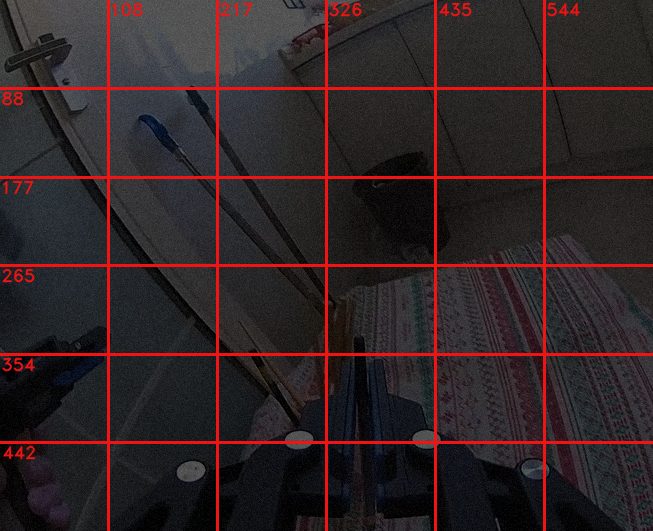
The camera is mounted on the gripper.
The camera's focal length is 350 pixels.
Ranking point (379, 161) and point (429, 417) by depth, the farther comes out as point (379, 161).
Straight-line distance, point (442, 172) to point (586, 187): 54.1 cm.
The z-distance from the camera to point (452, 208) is 127.6 cm.
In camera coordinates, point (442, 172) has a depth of 119.1 cm.
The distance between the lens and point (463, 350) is 42.9 cm.
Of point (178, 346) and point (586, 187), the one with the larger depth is point (586, 187).
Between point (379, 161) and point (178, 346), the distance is 100.9 cm.
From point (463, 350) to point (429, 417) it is 10.4 cm.
